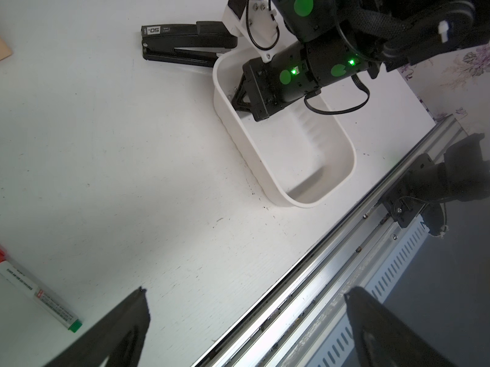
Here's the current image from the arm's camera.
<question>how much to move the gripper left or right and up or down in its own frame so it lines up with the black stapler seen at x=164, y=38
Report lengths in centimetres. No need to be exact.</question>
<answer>left 13 centimetres, up 13 centimetres</answer>
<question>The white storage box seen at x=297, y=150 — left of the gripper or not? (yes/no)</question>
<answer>no</answer>
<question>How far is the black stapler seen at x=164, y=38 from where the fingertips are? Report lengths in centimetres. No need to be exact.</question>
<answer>36 centimetres</answer>
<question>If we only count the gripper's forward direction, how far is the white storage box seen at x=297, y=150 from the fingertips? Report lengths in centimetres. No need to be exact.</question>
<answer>29 centimetres</answer>
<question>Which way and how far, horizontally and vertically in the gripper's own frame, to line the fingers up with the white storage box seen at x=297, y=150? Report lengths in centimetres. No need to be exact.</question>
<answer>right 8 centimetres, down 3 centimetres</answer>
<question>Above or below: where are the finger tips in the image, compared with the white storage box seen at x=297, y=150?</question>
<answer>below</answer>
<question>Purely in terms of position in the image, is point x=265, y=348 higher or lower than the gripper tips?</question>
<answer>lower</answer>
